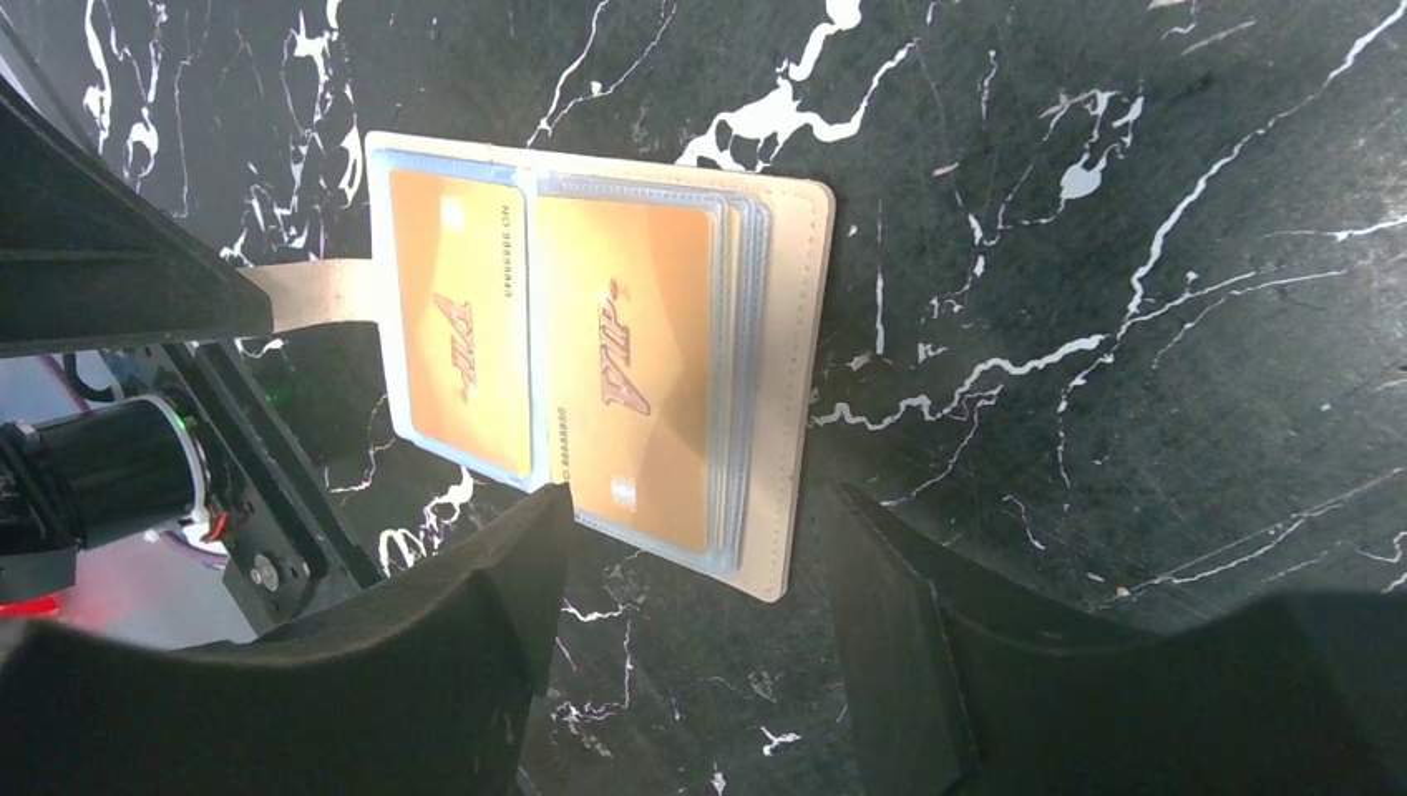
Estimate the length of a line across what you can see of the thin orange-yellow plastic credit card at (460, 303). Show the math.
Real span ≈ 8.6 cm
Endpoints: (457, 178), (464, 451)
Apparent span = √((464 − 457)² + (451 − 178)²) = 273 px
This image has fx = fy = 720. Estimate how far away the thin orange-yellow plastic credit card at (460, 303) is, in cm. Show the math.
Depth = focal length × real span / apparent span = 720 × 8.6 / 273 = 22.7 cm
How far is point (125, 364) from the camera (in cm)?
37.6
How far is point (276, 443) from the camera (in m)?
0.33
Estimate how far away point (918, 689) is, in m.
0.08
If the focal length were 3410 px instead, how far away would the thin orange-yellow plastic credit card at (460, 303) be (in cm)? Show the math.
Depth = focal length × real span / apparent span = 3410 × 8.6 / 273 = 107.4 cm
